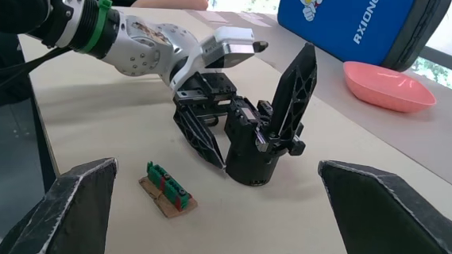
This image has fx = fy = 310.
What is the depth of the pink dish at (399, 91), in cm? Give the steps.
Physical size ~ 14.4 cm
Opposite edges: (346, 77), (435, 102)
Size in pixels = sqrt((435 - 346)**2 + (102 - 77)**2) = 92 px
Distance = focal length * physical size / size in pixels = 310 * 14.4 / 92 = 48.5 cm
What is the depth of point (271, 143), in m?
0.266
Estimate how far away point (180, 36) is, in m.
0.370
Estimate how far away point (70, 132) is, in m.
0.314
